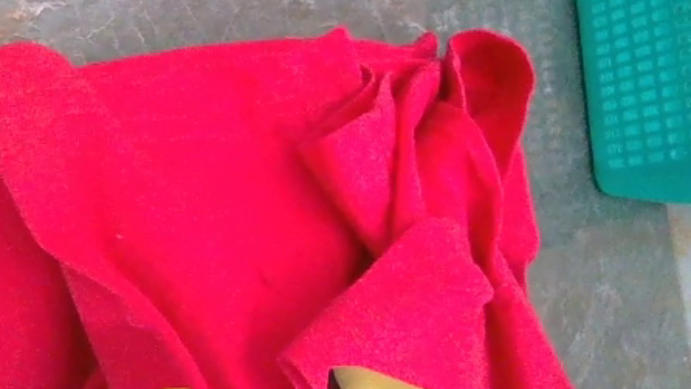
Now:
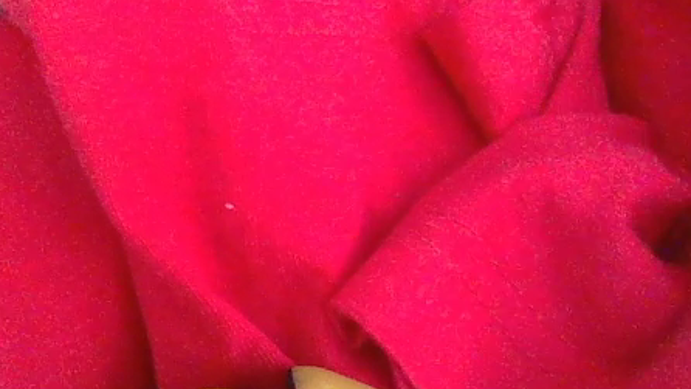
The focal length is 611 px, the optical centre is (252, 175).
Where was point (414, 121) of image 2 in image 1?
[260, 186]
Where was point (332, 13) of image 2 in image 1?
[194, 118]
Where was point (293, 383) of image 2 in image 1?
on the gripper
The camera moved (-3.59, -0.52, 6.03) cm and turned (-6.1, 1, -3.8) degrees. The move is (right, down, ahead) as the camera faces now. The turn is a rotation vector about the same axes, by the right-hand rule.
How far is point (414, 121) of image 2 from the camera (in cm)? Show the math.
Same point in image 1: (260, 186)
Lens distortion: small
With the camera's turn undone = (260, 186) rotated by (6.1, -1, 3.8) degrees = (251, 121)
Disparity in x = 251 - 414 = -163 px
Pixels from centre = 251 - 252 = -1 px
Depth = (focal length * move right - pixels from centre * move ahead) / disparity = (611 * (-3.59) - (-1) * 6.03) / (-163) = (-2193.49 - (-6.03)) / (-163) = -2187.46 / (-163) = 13.4 cm
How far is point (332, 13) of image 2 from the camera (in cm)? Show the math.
Same point in image 1: (194, 118)
Lens distortion: small
With the camera's turn undone = (194, 118) rotated by (6.1, -1, 3.8) degrees = (188, 47)
Disparity in x = 188 - 332 = -144 px
Pixels from centre = 188 - 252 = -64 px
Depth = (focal length * move right - pixels from centre * move ahead) / disparity = (611 * (-3.59) - (-64) * 6.03) / (-144) = (-2193.49 - (-385.92)) / (-144) = -1807.57 / (-144) = 12.6 cm
